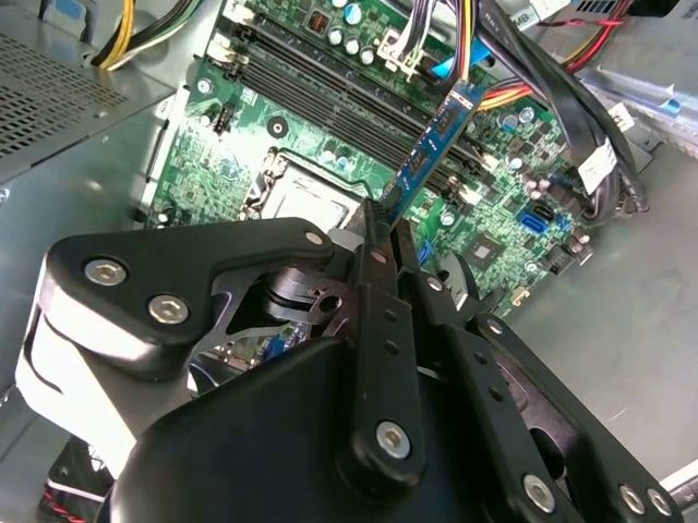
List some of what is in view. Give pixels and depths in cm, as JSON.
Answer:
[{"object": "green motherboard", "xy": [229, 162], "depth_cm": 25.2}]

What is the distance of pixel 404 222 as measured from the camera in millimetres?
164

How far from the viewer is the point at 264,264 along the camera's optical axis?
10.1 centimetres

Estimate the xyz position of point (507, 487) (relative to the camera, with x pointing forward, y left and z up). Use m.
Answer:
(0.065, -0.024, -0.035)

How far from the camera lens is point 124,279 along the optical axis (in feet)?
0.242

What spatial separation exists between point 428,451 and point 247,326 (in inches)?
2.09

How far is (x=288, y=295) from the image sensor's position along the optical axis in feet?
0.375

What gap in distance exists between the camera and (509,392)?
9.0 cm

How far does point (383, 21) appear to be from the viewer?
208 mm

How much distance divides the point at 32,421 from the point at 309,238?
7.65 inches

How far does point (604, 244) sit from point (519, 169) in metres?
0.069

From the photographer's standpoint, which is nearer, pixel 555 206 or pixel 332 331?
pixel 332 331

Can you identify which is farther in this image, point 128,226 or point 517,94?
point 128,226

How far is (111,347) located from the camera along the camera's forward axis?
0.225ft

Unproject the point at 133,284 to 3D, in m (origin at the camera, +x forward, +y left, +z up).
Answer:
(0.074, 0.037, -0.005)

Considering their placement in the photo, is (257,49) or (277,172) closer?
(257,49)

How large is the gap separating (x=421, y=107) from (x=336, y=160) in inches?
2.17

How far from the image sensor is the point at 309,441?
0.067m
